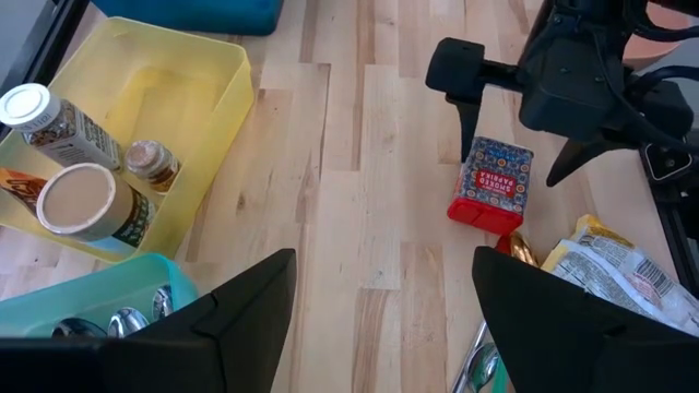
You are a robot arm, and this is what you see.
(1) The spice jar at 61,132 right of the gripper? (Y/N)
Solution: N
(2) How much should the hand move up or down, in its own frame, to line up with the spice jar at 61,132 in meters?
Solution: Up: 0.004 meters
